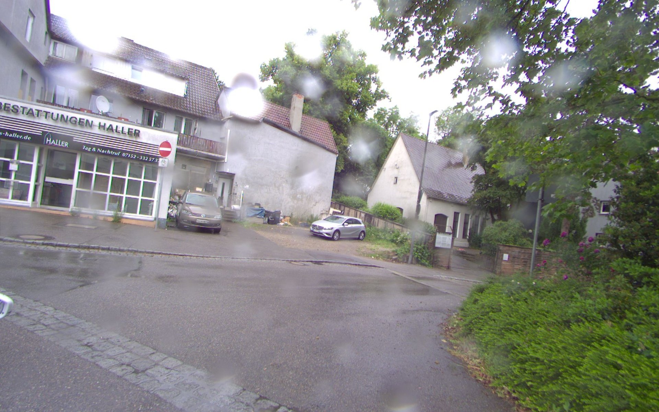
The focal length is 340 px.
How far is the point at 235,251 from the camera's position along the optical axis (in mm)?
11398

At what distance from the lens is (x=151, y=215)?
13.7m

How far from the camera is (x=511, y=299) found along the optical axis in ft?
15.7

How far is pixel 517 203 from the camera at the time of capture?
99.7 feet

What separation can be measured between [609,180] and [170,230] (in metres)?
14.3

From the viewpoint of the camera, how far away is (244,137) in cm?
2498

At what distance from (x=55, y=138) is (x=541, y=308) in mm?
15075

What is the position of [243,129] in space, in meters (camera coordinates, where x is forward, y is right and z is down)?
(24.92, -6.46, -6.05)

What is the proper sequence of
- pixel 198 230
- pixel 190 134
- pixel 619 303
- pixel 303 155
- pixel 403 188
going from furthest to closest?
1. pixel 403 188
2. pixel 303 155
3. pixel 190 134
4. pixel 198 230
5. pixel 619 303

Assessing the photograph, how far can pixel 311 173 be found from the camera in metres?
27.8

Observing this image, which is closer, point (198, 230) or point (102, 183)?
point (102, 183)

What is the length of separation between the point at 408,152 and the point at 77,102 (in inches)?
1027

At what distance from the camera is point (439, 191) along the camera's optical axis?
31.8 m

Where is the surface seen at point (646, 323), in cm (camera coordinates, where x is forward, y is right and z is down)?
(317, 295, 98)

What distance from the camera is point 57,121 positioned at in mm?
12331

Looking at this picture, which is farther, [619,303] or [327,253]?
[327,253]

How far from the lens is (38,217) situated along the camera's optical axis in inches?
423

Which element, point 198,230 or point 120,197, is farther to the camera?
point 198,230

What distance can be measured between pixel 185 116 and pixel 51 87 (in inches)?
288

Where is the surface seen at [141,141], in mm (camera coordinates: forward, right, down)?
(13476, -7529, -2807)

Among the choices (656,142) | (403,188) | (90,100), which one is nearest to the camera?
(656,142)

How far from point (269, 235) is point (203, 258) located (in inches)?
335

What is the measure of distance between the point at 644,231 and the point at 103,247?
9.91 metres
